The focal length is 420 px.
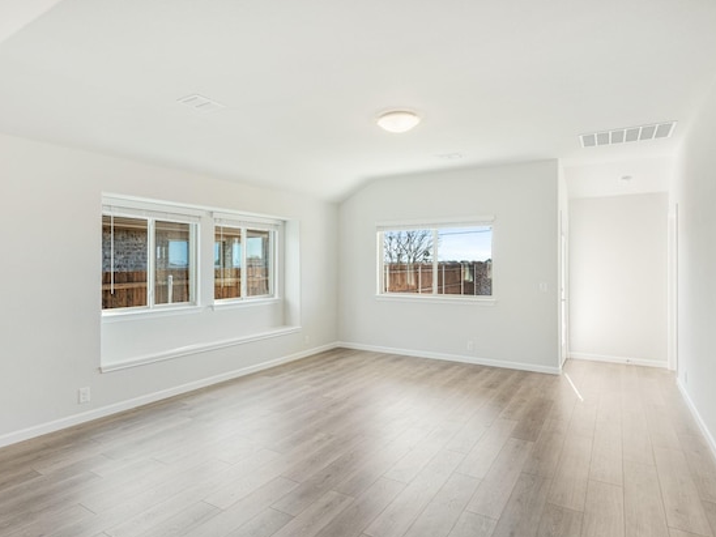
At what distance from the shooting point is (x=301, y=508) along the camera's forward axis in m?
2.41

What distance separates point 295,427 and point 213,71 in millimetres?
2838

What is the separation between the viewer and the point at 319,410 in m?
4.06

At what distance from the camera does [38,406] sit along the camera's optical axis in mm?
3381

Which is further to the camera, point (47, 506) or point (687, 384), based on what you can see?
point (687, 384)

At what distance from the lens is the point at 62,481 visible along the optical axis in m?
2.67

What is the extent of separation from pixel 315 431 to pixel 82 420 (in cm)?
208

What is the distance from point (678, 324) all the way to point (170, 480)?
5.45 metres

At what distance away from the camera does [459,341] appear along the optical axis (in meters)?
6.09

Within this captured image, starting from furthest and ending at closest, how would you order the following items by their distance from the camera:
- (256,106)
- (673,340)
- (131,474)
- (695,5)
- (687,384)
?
(673,340) → (687,384) → (256,106) → (131,474) → (695,5)

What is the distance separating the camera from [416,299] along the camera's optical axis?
21.2 feet

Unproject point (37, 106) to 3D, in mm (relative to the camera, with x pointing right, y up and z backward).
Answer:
(-2355, 1188, -3036)

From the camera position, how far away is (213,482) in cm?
268

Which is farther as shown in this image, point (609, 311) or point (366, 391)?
point (609, 311)

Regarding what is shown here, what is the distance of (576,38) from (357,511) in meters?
2.98

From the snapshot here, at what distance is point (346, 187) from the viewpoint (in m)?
6.52

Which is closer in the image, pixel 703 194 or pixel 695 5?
pixel 695 5

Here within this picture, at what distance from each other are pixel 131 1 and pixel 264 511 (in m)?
2.76

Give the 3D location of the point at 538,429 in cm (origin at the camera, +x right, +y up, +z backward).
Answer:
(153, -136, -366)

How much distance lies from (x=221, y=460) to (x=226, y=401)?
52.5 inches

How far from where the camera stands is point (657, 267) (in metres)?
6.02

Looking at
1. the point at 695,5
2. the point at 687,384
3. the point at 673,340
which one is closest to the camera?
the point at 695,5

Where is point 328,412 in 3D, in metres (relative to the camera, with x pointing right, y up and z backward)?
(-0.28, -1.37, -4.03)
